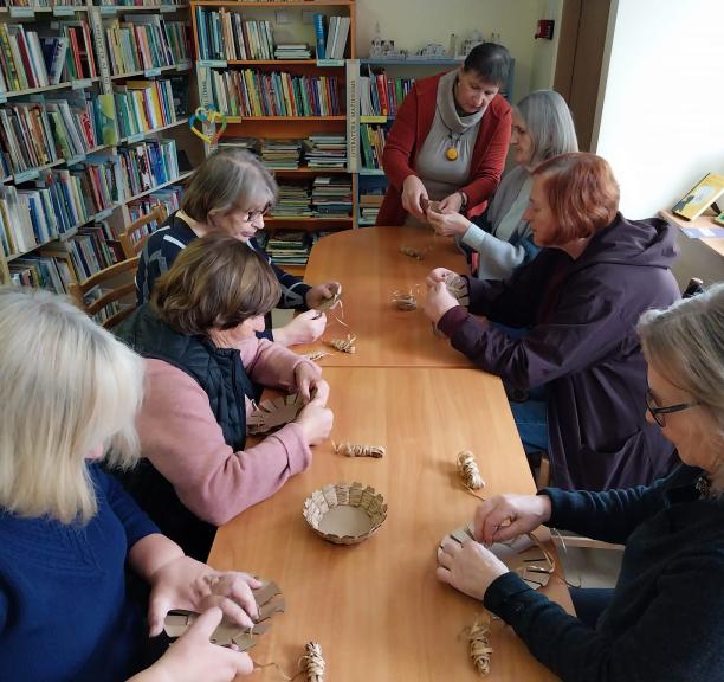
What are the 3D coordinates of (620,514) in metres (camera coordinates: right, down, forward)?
(0.50, 0.33, 1.20)

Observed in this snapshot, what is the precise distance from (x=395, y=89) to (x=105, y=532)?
12.5ft

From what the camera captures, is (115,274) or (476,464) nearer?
(476,464)

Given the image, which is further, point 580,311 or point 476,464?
point 580,311

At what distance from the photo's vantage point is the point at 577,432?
1730 millimetres

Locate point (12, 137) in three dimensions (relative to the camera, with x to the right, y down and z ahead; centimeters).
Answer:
(-162, -94, 290)

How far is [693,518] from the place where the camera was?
0.93m

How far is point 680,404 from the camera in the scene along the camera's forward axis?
35.1 inches

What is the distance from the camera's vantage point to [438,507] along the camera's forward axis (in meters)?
1.20

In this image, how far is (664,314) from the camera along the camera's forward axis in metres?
0.92

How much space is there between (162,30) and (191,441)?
377cm

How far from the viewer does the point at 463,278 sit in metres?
2.14

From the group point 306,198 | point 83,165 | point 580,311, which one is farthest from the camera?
point 306,198

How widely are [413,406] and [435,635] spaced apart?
0.64 m

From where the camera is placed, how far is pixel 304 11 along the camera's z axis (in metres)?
4.25

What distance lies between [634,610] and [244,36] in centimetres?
423

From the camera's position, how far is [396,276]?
2346 millimetres

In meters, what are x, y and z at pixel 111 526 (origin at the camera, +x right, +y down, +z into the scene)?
(-0.43, 0.32, 1.08)

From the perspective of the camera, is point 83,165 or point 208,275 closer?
point 208,275

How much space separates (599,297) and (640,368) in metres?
0.26

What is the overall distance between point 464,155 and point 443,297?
1.28 meters

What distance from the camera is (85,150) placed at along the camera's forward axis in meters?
3.44

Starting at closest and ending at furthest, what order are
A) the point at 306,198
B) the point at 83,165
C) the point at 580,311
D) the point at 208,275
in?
1. the point at 208,275
2. the point at 580,311
3. the point at 83,165
4. the point at 306,198
